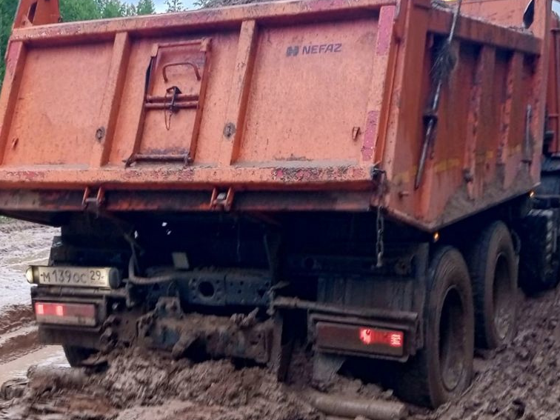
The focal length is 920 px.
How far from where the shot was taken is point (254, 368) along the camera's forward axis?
5354 millimetres

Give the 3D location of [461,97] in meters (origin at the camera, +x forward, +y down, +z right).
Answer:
(5.87, -0.70, 1.12)

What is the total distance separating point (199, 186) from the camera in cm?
496

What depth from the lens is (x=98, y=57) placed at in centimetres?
559

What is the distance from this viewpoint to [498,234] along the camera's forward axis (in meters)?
7.17

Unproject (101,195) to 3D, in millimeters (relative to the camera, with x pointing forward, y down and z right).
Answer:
(5158, -85, -1008)

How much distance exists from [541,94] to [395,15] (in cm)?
334

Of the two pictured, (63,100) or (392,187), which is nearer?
(392,187)

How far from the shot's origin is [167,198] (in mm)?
5090

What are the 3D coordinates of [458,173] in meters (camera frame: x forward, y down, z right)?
(5.83, -0.22, 1.10)

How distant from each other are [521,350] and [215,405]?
314cm

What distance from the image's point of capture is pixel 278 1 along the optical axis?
518cm

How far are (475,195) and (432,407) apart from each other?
58.2 inches

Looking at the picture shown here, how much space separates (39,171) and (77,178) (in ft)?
0.93

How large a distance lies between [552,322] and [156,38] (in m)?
4.57

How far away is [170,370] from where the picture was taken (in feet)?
17.5

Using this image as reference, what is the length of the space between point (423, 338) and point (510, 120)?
2459 mm

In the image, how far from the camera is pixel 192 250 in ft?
18.7

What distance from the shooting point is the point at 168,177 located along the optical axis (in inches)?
196

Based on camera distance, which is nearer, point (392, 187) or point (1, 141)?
point (392, 187)
